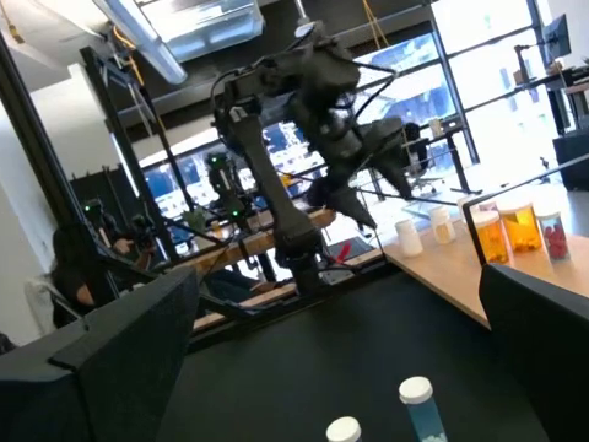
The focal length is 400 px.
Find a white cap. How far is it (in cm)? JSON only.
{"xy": [415, 387], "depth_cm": 32.8}
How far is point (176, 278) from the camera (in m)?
0.096
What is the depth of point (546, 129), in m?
4.114
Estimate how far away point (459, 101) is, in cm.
422.1
